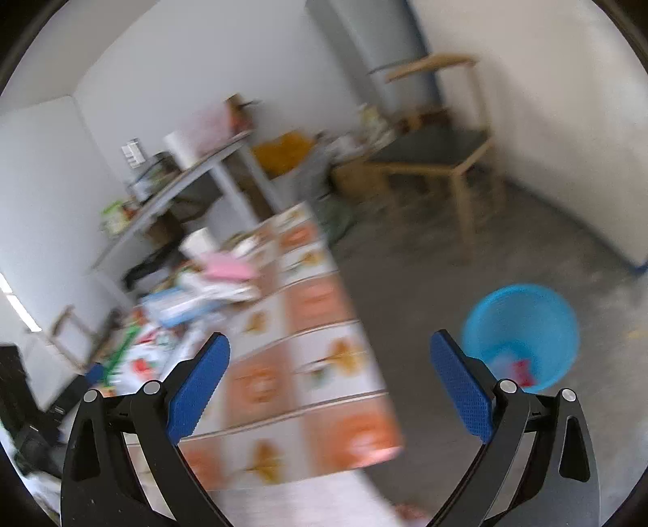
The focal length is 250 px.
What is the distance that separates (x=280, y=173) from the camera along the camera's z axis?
5.543ft

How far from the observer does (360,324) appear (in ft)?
2.858

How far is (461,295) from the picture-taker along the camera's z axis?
2.467ft

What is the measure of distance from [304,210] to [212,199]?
1644mm

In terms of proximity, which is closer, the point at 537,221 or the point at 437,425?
the point at 437,425

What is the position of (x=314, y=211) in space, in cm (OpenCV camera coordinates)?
(-9.4, -29.3, 127.6)

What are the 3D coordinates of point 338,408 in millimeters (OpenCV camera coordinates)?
(6, 133, 207)

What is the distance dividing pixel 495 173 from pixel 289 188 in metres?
1.314

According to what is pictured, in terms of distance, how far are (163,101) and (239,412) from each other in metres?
2.507

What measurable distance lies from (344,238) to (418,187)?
54.1 centimetres

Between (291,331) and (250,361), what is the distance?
6.8 centimetres

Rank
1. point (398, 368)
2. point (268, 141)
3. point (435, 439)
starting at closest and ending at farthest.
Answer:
point (435, 439) → point (398, 368) → point (268, 141)

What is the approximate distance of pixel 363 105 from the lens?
5.221 ft

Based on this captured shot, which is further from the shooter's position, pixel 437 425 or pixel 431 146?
pixel 431 146

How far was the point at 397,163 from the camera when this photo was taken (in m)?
0.747

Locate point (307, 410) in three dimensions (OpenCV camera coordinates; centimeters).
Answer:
(-2.4, 13.7, 21.0)

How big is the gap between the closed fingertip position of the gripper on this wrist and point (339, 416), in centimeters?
12.4

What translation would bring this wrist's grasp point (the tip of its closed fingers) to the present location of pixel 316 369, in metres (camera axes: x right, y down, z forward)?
(-0.018, 0.072, 0.121)

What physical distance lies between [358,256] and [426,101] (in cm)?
119.8

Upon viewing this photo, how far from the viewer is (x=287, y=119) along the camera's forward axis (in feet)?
5.886

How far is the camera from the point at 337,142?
1378 millimetres

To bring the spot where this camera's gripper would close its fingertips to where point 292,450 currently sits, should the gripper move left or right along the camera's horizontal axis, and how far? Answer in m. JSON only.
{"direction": "left", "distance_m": 0.037}

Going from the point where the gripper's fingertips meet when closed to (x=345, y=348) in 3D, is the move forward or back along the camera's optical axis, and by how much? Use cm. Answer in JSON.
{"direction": "forward", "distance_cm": 14.1}

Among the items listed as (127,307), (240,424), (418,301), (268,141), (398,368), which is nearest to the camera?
(240,424)

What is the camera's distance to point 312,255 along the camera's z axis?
1.397ft

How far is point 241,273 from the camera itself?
43.6cm

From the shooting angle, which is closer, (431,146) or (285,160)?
(431,146)
